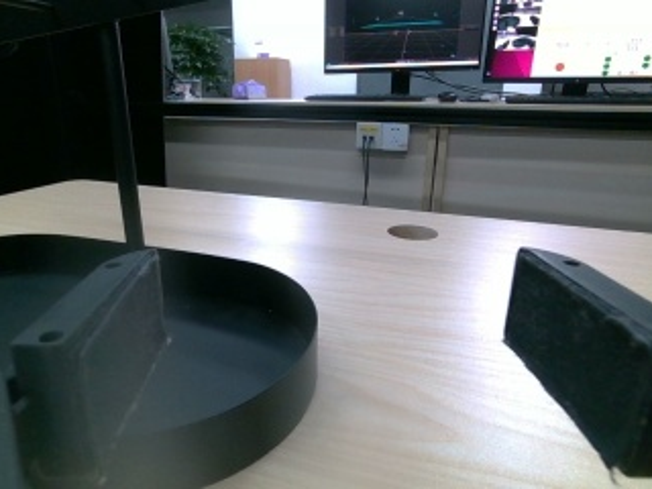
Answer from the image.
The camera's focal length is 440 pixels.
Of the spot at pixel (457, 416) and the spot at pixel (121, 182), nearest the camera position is the spot at pixel (457, 416).
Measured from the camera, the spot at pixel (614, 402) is 2.9in away.
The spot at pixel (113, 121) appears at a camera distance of 10.3in.
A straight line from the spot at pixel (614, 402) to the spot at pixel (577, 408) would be 0.4in long.
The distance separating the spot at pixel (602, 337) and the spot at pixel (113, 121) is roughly 10.6in.
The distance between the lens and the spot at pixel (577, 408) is 3.3in.
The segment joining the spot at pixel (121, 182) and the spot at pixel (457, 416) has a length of 9.1in.
